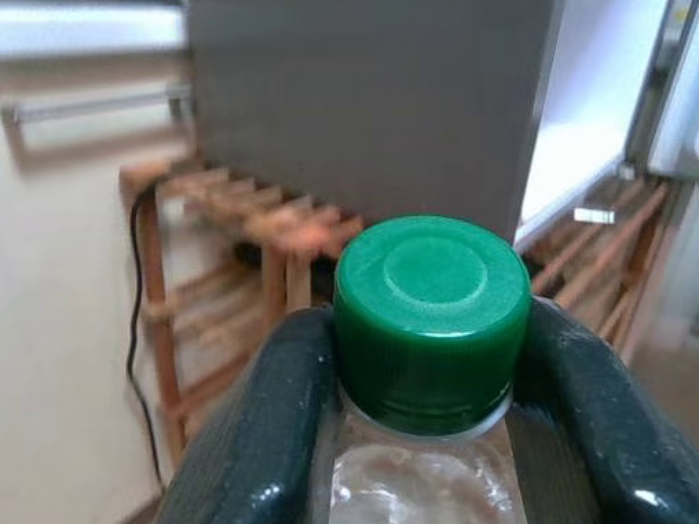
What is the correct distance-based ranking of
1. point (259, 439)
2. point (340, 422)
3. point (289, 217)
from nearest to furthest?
point (259, 439) → point (340, 422) → point (289, 217)

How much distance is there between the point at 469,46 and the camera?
42.7cm

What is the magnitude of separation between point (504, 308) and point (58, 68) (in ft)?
1.97

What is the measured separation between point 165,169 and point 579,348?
2.136 ft

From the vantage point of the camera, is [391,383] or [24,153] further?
[24,153]

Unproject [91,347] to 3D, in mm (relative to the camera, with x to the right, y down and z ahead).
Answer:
(-312, 104, 695)

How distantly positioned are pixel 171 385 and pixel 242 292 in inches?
6.41

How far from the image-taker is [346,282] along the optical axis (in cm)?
8.0

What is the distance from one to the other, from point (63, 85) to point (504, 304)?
0.60 m

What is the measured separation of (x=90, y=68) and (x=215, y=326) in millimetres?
347

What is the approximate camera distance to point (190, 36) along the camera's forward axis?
0.65 meters

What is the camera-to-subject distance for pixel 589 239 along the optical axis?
24.30 inches

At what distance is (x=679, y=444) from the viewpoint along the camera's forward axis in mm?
60

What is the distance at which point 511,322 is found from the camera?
74mm

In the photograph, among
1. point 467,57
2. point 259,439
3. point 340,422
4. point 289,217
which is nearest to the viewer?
point 259,439

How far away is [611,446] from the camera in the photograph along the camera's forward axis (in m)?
0.06

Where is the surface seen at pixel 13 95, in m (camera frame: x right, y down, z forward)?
(-0.312, -0.155, 0.539)

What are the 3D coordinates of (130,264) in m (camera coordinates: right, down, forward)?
(-0.265, 0.004, 0.696)

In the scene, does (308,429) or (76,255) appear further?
(76,255)

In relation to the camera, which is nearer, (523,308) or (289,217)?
(523,308)

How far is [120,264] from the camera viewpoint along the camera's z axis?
686 millimetres

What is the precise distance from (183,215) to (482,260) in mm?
666

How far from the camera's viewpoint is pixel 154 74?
637 millimetres
